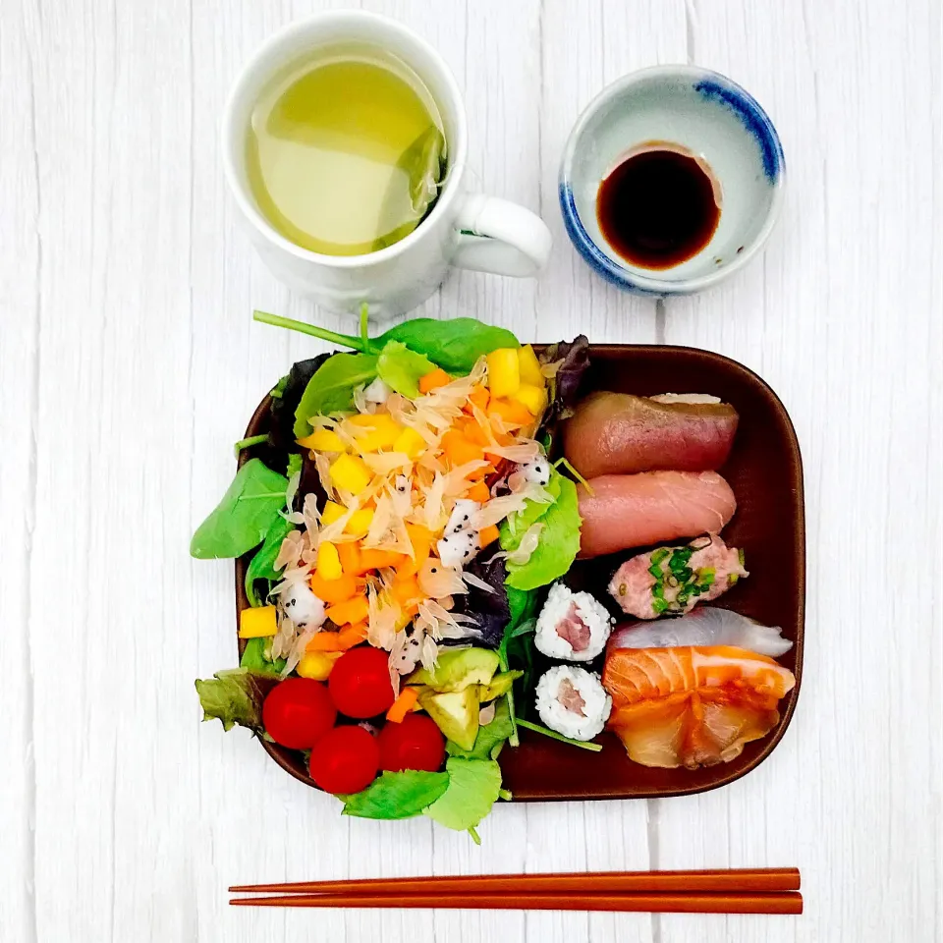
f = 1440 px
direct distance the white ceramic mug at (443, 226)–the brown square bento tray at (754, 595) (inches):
7.6
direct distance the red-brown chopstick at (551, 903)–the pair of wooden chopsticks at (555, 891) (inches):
0.2
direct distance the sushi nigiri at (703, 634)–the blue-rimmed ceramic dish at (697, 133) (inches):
7.8
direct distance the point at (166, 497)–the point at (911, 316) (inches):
12.3
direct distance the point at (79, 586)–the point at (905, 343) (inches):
13.9
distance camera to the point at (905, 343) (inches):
23.3
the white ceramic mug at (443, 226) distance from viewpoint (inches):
19.4
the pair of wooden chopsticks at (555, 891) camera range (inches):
22.6
